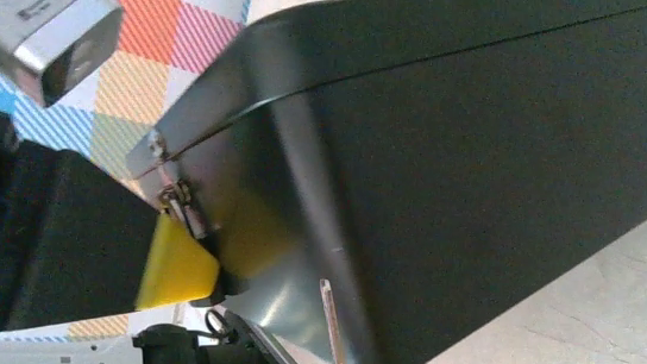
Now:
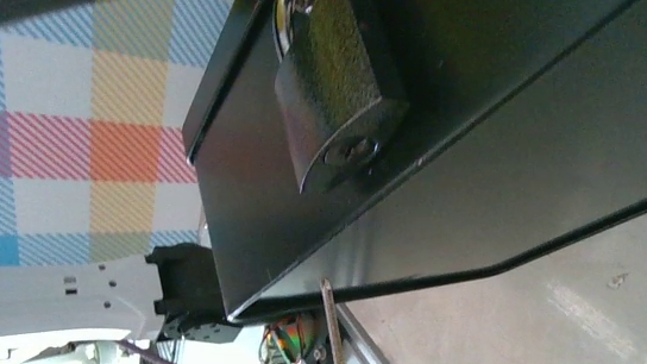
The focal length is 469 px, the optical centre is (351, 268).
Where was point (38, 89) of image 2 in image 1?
hidden
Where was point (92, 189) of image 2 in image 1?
hidden
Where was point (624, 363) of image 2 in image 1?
[504, 357]
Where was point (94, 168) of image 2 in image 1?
hidden
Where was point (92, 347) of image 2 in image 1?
out of view
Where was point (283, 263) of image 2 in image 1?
moved
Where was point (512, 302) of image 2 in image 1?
hidden
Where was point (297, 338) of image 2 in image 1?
out of view
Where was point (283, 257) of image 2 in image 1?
moved
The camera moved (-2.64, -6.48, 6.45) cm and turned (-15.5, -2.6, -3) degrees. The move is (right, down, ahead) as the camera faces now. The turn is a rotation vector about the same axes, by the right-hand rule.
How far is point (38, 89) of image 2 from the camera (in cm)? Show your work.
Same point in image 1: hidden, so can't triangulate
Estimated depth ≈ 54.9 cm
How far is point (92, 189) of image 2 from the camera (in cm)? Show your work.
Same point in image 1: hidden, so can't triangulate
Estimated depth ≈ 65.1 cm
